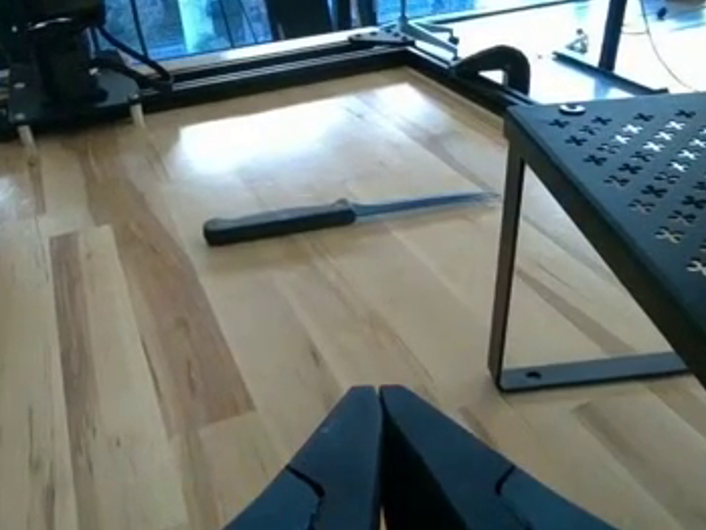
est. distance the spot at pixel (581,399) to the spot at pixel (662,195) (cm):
14.9
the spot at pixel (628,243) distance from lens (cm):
17.6
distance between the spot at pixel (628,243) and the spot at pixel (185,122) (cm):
55.4
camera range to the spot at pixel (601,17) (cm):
378.2
